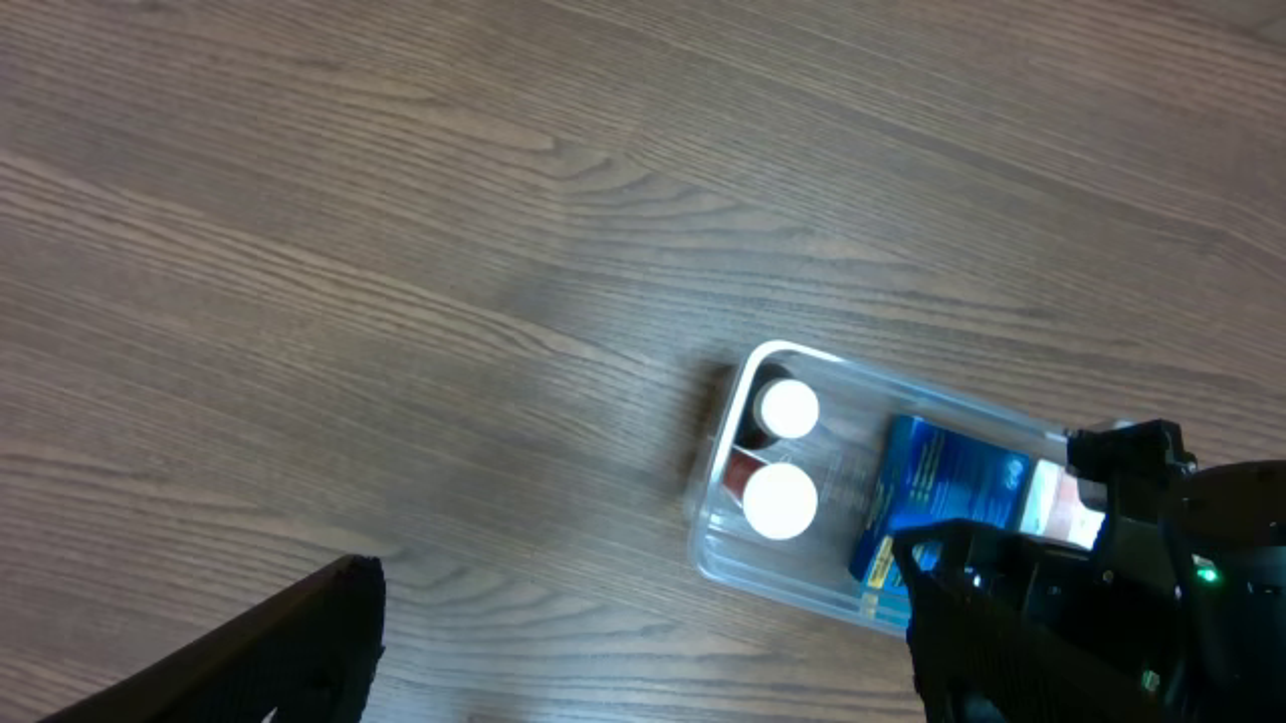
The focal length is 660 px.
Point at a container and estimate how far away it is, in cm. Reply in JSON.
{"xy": [792, 571], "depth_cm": 43.9}
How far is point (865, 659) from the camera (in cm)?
44.3
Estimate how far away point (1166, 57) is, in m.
0.483
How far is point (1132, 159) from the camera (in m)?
0.477
